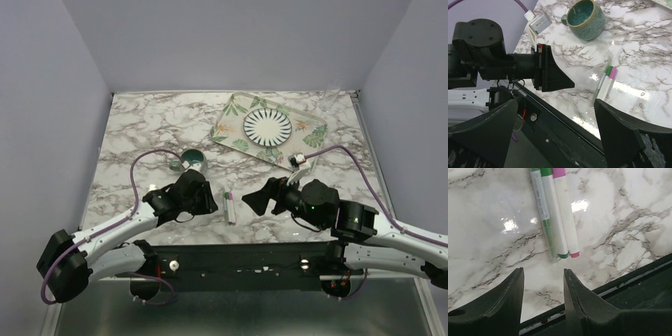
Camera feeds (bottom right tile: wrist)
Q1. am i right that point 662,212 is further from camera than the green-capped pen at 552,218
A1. Yes

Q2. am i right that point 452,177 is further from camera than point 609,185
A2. No

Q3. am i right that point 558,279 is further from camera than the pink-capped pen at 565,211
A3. Yes

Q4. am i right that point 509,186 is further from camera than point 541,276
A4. No

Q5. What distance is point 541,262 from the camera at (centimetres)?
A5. About 23.7 cm

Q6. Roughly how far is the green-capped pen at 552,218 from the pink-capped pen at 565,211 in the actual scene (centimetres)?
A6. About 1.6 cm

